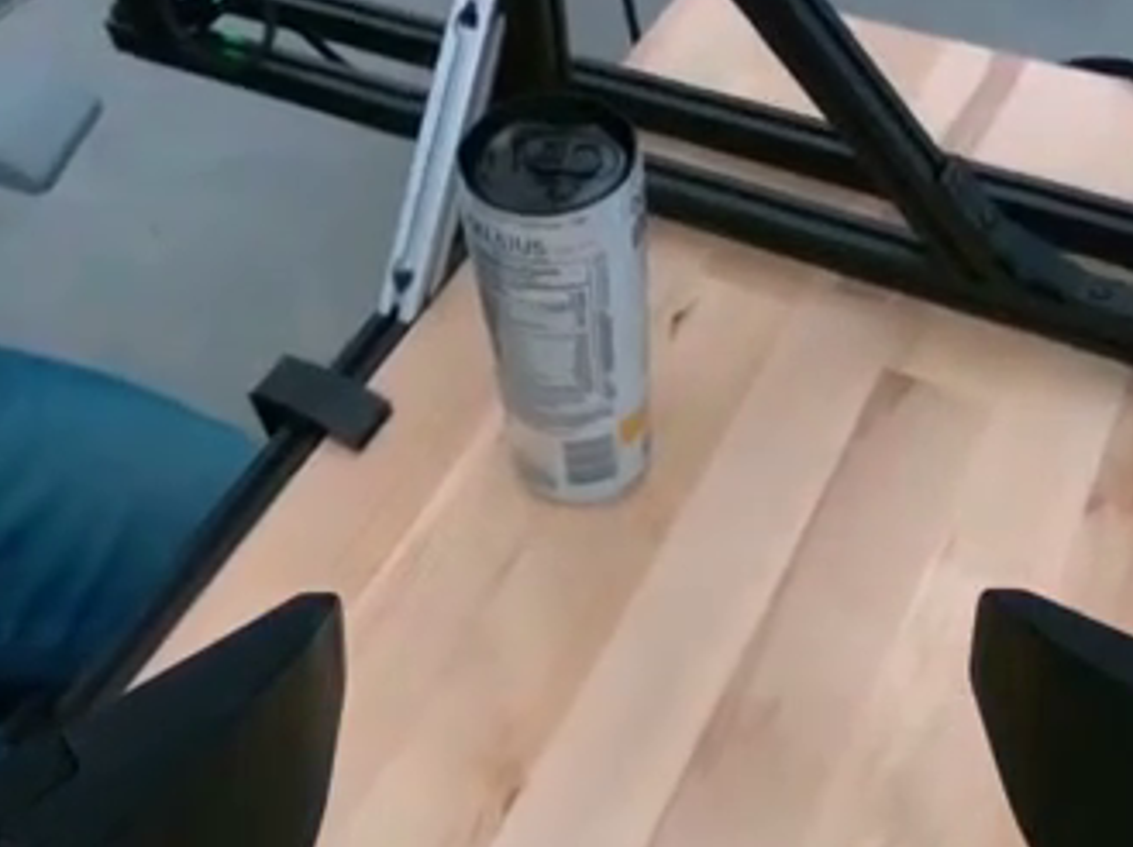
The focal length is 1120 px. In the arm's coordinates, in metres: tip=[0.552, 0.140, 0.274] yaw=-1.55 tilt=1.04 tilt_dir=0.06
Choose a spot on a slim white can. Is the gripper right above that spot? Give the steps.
Slim white can: at (559, 304)
Going straight down, the gripper lands: below the image
Gap right in the image ≈ -0.026 m
Gap up in the image ≈ 0.192 m
Image right, in the arm's axes = (cos(yaw), sin(yaw)) = (cos(-1.55), sin(-1.55)) = (0.021, -1.000)
Image up, in the arm's axes = (-sin(yaw), cos(yaw)) = (1.000, 0.021)
Move = gap right · image right + gap up · image up = -0.026 · (0.021, -1.000) + 0.192 · (1.000, 0.021) = (0.191, 0.030) m
New position = tip + move = (0.552, 0.140) + (0.191, 0.030) = (0.743, 0.170) m
Distance to move = √(0.191² + 0.030²) = 0.193 m
Lined up (within 0.02 m)? 0.193 ≥ 0.02, so no
